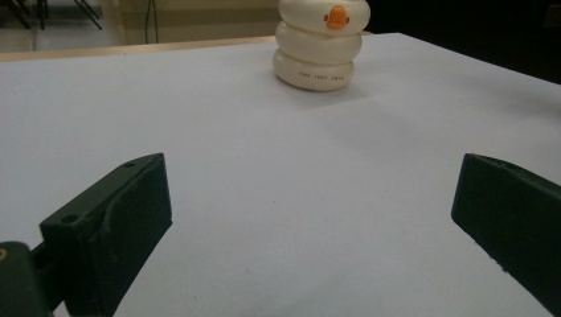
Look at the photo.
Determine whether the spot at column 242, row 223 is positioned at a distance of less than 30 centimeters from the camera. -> yes
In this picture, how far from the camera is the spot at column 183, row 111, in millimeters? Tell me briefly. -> The depth of the spot at column 183, row 111 is 275 millimeters.
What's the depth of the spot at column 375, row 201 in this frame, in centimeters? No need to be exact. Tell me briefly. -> The range from the camera to the spot at column 375, row 201 is 21 centimeters.
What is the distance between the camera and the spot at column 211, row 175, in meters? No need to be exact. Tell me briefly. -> The spot at column 211, row 175 appears at a camera distance of 0.21 meters.
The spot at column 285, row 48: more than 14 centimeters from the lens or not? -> yes
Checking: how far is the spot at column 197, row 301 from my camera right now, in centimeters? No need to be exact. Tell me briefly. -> The spot at column 197, row 301 is at a depth of 14 centimeters.
